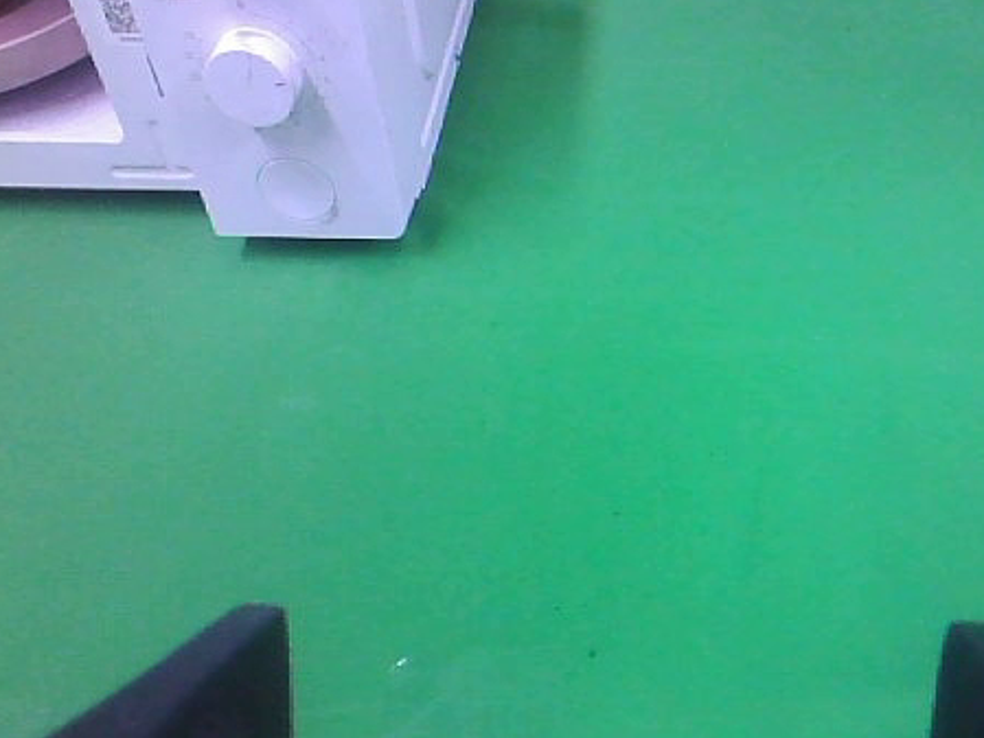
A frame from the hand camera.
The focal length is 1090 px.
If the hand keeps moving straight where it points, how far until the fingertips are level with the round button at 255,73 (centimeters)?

35.6 centimeters.

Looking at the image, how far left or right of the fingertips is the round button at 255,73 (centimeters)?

Left by 13.8 centimeters.

